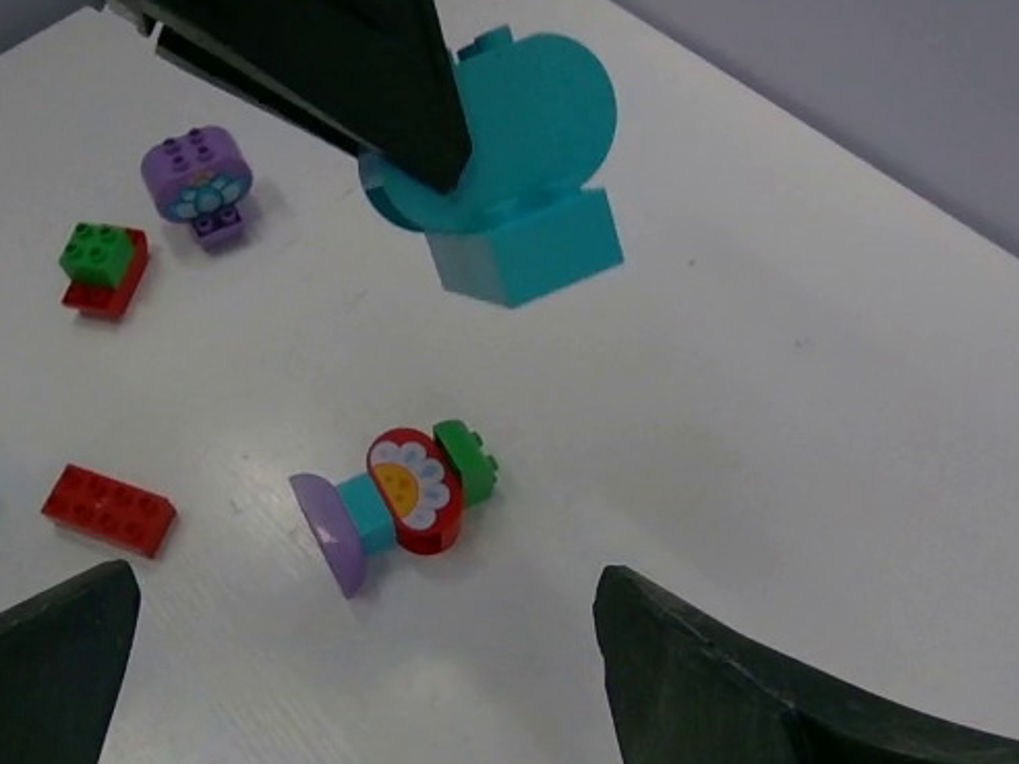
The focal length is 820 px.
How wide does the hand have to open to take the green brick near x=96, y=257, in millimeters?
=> Something like 39 millimeters.
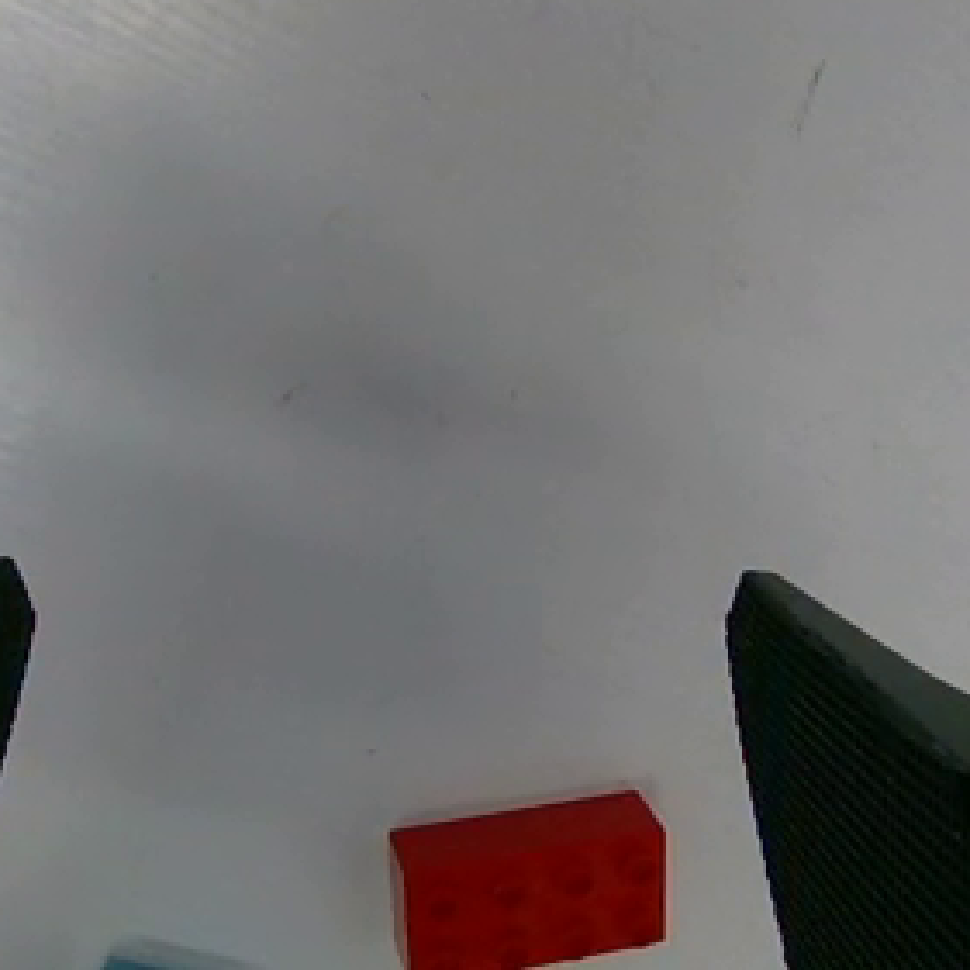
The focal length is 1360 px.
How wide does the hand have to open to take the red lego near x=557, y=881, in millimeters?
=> Something like 36 millimeters.
